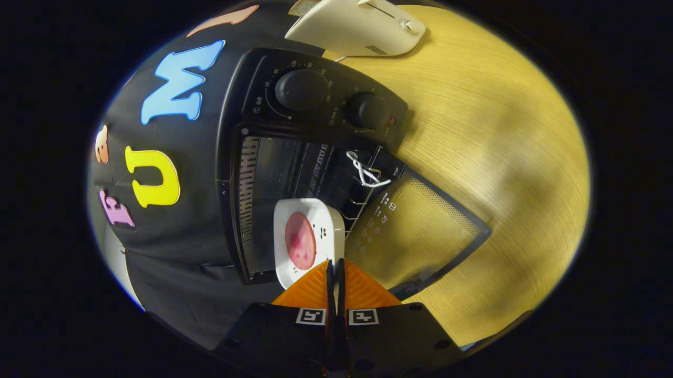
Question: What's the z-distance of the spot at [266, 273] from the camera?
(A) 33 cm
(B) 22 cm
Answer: B

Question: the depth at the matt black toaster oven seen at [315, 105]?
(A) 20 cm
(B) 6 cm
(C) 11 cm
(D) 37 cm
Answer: C

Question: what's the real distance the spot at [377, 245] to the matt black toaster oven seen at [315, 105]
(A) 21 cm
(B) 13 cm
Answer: A

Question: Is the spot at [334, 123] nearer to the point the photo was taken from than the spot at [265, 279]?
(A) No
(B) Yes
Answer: B

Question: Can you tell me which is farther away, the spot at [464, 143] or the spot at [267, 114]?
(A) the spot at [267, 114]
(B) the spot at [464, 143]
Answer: B

